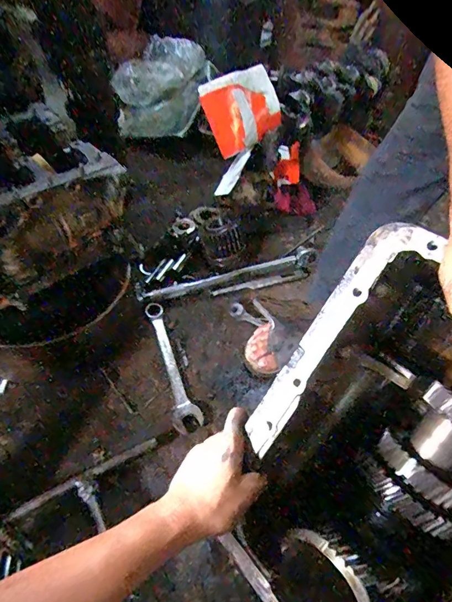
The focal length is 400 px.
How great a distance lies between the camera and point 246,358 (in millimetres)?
804

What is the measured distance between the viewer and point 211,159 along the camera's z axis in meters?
1.406

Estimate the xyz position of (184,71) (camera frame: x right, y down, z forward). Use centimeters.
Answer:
(-16.7, -91.9, 159.8)

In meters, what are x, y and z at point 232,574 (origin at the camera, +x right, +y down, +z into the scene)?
(0.009, 0.387, 0.566)

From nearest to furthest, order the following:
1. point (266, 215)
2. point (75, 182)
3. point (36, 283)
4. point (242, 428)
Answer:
point (242, 428) < point (75, 182) < point (36, 283) < point (266, 215)

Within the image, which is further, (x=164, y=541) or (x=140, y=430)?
(x=140, y=430)

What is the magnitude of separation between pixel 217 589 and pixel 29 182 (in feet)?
2.082

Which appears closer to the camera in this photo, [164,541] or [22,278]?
[164,541]

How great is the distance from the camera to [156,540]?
0.338 m

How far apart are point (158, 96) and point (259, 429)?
4.872ft

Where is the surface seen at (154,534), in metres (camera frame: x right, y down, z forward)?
(-0.061, 0.200, 0.342)

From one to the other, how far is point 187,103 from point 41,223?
1.003 m

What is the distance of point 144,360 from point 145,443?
16.8 cm

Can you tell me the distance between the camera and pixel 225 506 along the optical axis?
1.205 ft

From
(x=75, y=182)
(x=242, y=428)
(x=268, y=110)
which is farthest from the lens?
(x=268, y=110)

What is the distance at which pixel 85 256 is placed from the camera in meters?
0.761

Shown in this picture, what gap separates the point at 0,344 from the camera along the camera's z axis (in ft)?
2.356

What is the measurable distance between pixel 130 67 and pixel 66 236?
117.6 cm

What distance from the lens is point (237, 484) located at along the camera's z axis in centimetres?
38.0

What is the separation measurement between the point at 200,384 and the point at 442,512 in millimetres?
444

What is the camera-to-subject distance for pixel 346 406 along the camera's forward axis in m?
0.518

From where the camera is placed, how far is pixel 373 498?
19.42 inches

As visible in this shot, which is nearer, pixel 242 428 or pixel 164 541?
pixel 164 541
